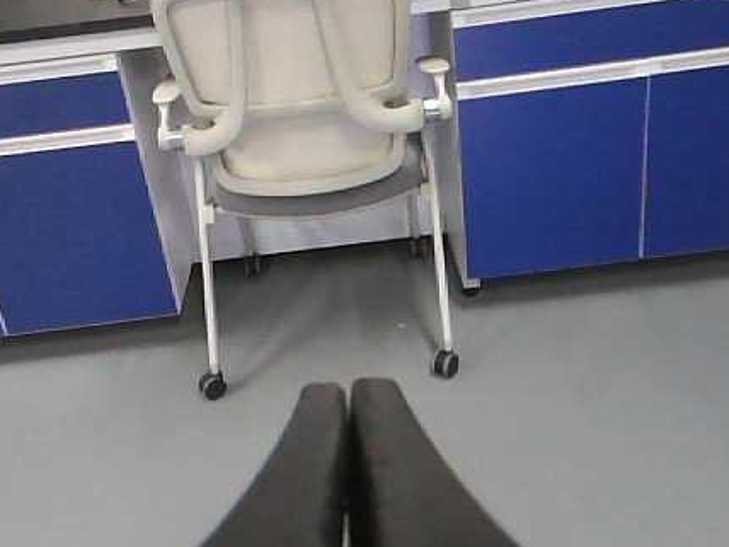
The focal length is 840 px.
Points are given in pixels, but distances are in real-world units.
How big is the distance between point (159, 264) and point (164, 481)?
19.51 inches

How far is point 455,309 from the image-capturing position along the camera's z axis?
6.326 ft

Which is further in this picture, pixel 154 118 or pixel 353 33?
pixel 154 118

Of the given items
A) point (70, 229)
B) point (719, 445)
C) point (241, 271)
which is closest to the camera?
point (719, 445)

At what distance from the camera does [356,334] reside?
6.171 feet

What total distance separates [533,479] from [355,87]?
0.734 metres

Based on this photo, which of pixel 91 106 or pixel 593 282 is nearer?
pixel 91 106

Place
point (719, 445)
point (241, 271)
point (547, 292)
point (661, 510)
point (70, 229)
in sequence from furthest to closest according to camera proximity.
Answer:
point (241, 271)
point (547, 292)
point (70, 229)
point (719, 445)
point (661, 510)

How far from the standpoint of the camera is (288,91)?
145.5 centimetres

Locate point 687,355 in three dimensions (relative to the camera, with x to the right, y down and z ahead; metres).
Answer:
(0.636, 0.160, 1.691)

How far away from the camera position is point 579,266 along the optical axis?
6.244 ft

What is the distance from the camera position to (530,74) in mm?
1675

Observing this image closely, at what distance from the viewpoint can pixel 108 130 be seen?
166.6 centimetres

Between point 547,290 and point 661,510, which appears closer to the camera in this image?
point 661,510

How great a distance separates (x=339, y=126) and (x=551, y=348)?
0.653m

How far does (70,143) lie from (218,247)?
600mm

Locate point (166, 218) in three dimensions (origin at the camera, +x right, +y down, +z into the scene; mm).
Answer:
(-435, -119, 1828)

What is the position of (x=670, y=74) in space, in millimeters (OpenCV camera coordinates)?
(614, -401, 1691)

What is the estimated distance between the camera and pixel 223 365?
1.839 m

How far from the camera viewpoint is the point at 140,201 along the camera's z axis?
1750 mm

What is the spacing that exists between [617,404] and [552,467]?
0.692 feet

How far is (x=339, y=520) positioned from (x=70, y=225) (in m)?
1.797

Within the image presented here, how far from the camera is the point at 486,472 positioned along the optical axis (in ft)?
4.850
